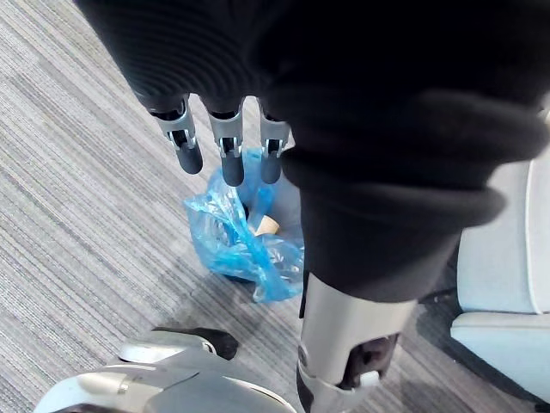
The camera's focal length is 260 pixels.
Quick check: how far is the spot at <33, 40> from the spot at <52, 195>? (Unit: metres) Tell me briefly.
Straight-line distance, the spot at <33, 40> to the spot at <52, 195>: 0.369 m.
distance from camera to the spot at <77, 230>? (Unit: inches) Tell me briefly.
The depth of the spot at <77, 230> is 20.0 in.
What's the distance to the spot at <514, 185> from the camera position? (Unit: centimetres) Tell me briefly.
The spot at <514, 185> is at a depth of 55.6 cm.
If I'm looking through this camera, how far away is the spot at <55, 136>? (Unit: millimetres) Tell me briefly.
The range from the camera to the spot at <55, 136> is 534 mm.
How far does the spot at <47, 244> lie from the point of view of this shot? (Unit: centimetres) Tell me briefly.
From the lens, the spot at <47, 244> is about 48.9 cm away.
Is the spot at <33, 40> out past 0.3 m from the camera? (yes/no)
Yes.
